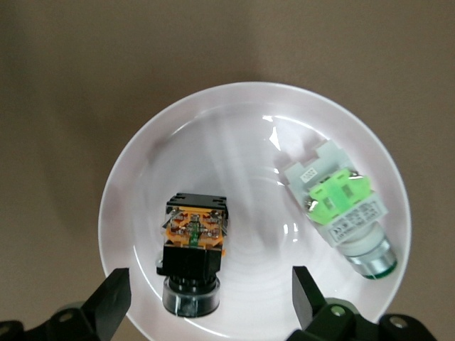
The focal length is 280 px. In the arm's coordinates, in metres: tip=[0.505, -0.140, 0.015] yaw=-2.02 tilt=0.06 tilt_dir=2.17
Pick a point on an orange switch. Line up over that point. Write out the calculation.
Orange switch: at (192, 249)
Spot straight below the gripper: (211, 271)
Offset right in the picture ≈ -0.008 m
Offset up in the picture ≈ 0.019 m
Picture right, in the arm's axes = (cos(yaw), sin(yaw)) = (cos(-2.02), sin(-2.02)) = (-0.434, -0.901)
Picture up, in the arm's axes = (-sin(yaw), cos(yaw)) = (0.901, -0.434)
Move = offset right × picture right + offset up × picture up = -0.008 × (-0.434, -0.901) + 0.019 × (0.901, -0.434) = (0.021, -0.001) m
Target = tip + move = (0.505, -0.140) + (0.021, -0.001) = (0.526, -0.141) m
Length of the move = √(0.021² + (-0.001)²) = 0.021 m
Already lined up (within 0.02 m)? 0.021 ≥ 0.02, so no
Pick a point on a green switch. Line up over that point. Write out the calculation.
Green switch: at (341, 206)
Spot straight below the gripper: (211, 271)
Offset right in the picture ≈ 0.071 m
Offset up in the picture ≈ 0.043 m
Picture right, in the arm's axes = (cos(yaw), sin(yaw)) = (cos(-2.02), sin(-2.02)) = (-0.434, -0.901)
Picture up, in the arm's axes = (-sin(yaw), cos(yaw)) = (0.901, -0.434)
Move = offset right × picture right + offset up × picture up = 0.071 × (-0.434, -0.901) + 0.043 × (0.901, -0.434) = (0.008, -0.083) m
Target = tip + move = (0.505, -0.140) + (0.008, -0.083) = (0.513, -0.223) m
Length of the move = √(0.008² + (-0.083)²) = 0.083 m
Already lined up (within 0.02 m)? 0.083 ≥ 0.02, so no
